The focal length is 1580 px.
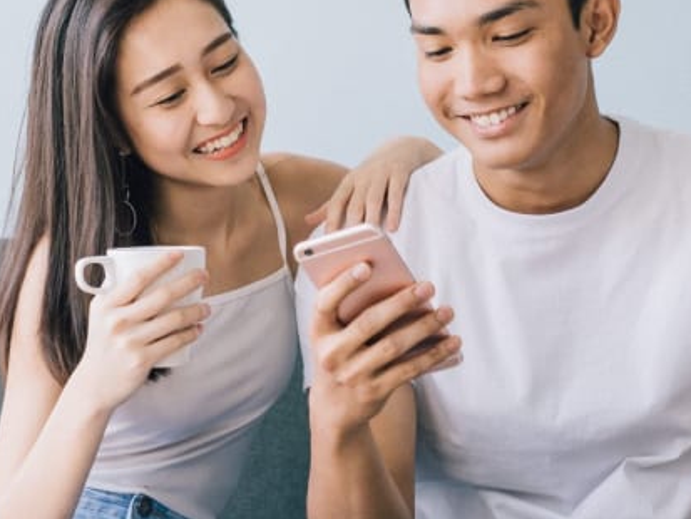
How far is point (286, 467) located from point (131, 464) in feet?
1.21

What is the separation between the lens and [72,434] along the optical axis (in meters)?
1.58

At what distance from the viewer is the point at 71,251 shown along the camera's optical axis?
1730 mm

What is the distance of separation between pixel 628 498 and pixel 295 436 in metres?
0.56

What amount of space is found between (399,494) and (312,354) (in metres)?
0.18

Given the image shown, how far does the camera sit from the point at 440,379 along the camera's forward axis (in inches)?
67.5

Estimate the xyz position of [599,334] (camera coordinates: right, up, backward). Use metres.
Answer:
(0.27, -0.08, -1.69)

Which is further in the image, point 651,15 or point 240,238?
point 651,15

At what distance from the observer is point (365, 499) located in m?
1.59

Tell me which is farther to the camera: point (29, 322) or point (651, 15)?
point (651, 15)

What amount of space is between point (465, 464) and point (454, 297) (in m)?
0.18

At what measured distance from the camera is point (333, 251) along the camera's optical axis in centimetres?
141

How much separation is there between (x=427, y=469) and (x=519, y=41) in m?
0.49

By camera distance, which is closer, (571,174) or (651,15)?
(571,174)

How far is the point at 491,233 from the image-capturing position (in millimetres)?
1722

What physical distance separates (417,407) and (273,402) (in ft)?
0.76

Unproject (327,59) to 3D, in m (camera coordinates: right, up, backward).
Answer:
(-0.03, 0.30, -2.34)

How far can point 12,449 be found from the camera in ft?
5.53

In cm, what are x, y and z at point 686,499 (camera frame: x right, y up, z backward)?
(36, -25, -168)

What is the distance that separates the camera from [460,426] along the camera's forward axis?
171 centimetres

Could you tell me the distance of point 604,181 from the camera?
1714 mm
